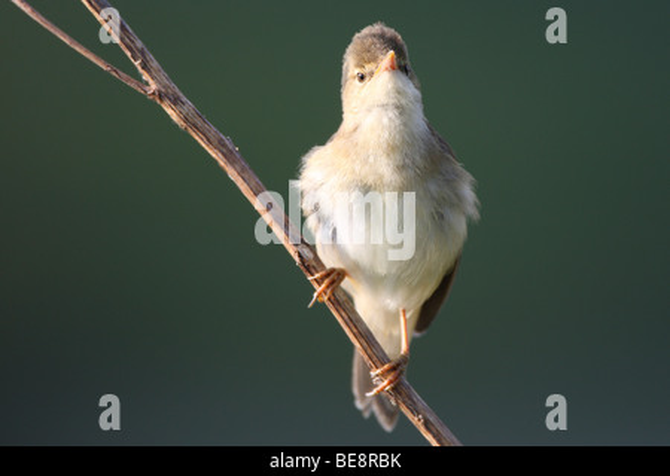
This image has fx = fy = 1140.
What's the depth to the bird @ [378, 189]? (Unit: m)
That's 0.313 m.
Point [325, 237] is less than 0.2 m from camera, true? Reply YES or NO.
NO
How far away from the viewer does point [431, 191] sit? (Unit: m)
I'd estimate 0.321 m.
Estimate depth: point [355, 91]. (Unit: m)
Roughly 0.319 m from the viewpoint.
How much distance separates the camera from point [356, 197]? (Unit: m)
Point [356, 197] sits about 0.314 m away.
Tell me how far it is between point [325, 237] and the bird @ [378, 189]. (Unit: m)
~0.025 m
